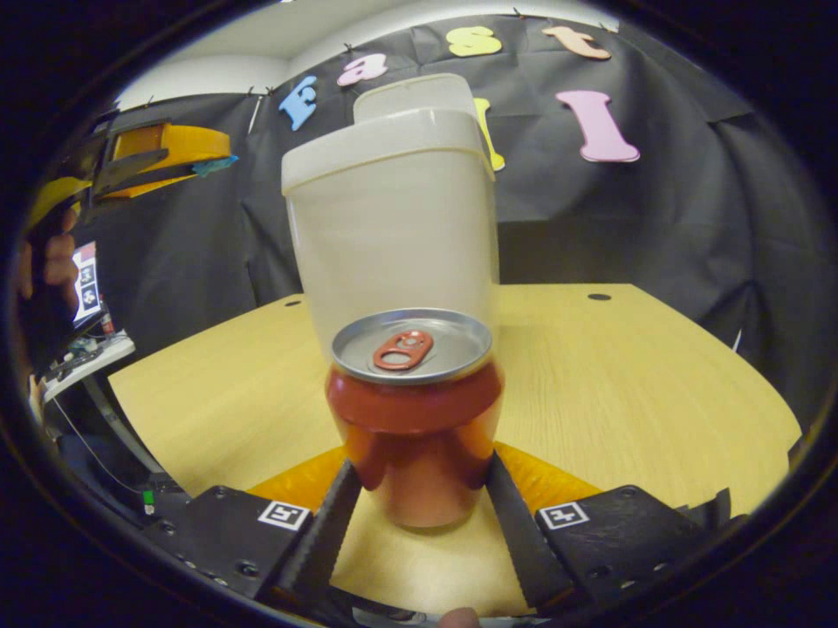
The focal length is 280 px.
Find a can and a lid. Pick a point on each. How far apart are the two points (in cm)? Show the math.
Can: at (413, 380), depth: about 7.5 cm
Lid: at (421, 345), depth: about 9.1 cm
Gap in the image plane: about 1.0 cm
Depth gap = 9.1 - 7.5 = 1.6 cm
Total distance = sqrt(gap in the image plane^2 + depth gap^2) = sqrt(1.0^2 + 1.6^2) = 1.9 cm
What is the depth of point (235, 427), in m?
0.22
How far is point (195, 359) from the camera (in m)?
0.42
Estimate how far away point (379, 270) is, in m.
0.22
